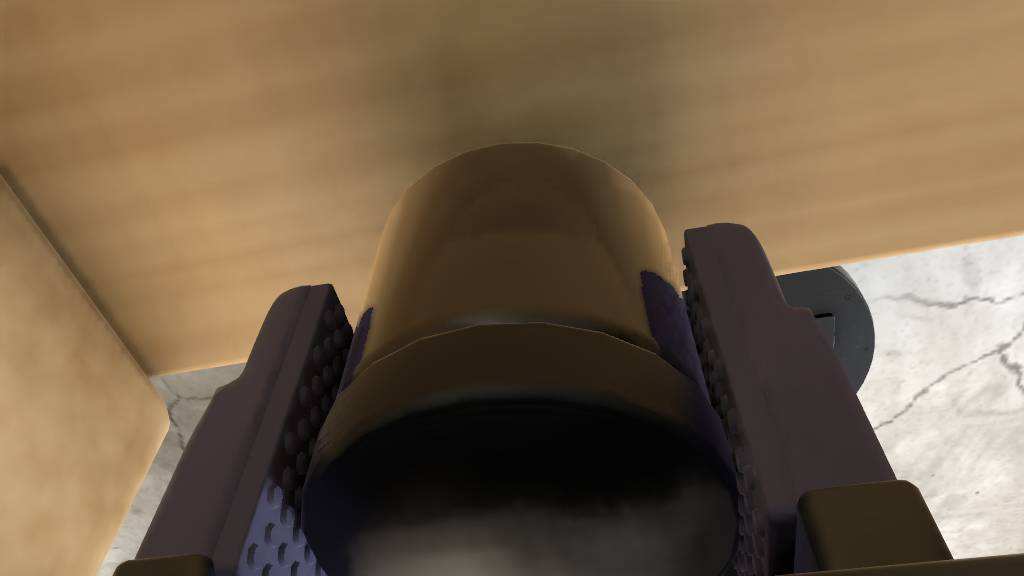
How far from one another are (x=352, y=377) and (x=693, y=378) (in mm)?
45

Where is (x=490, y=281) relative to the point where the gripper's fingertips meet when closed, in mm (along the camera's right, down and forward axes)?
(-5, -10, -33)

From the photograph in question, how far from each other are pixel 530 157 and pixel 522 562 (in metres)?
0.063

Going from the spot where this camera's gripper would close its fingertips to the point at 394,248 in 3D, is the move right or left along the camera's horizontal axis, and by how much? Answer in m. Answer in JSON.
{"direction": "left", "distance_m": 0.021}

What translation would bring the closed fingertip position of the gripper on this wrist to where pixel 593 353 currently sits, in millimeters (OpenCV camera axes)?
(7, -2, -44)

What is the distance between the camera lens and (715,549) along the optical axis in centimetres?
9.8

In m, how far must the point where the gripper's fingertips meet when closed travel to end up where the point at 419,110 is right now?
0.052

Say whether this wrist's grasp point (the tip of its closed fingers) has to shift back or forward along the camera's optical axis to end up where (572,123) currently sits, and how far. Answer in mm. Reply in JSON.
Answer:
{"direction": "forward", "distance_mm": 18}

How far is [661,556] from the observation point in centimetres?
9.9

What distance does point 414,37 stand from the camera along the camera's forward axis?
13.9 cm

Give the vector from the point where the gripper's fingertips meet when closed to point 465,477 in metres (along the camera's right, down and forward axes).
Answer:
(-0.008, 0.013, -0.041)

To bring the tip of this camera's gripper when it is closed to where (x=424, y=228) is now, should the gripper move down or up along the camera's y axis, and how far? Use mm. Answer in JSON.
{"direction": "up", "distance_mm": 18}

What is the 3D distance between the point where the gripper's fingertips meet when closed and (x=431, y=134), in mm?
49

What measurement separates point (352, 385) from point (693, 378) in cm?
4.4

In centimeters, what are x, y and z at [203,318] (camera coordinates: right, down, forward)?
(-7.5, 0.7, 18.2)

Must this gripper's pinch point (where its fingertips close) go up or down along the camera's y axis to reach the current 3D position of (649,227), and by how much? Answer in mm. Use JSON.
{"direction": "up", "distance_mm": 19}

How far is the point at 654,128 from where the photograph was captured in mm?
150

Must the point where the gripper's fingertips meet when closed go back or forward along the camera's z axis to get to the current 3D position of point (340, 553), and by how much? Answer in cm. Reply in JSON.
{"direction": "back", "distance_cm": 3.1}

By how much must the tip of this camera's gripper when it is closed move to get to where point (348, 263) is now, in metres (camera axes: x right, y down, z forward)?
(-0.039, -0.015, 0.040)

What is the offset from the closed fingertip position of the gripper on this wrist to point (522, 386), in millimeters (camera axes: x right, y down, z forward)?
(-1, 1, -50)
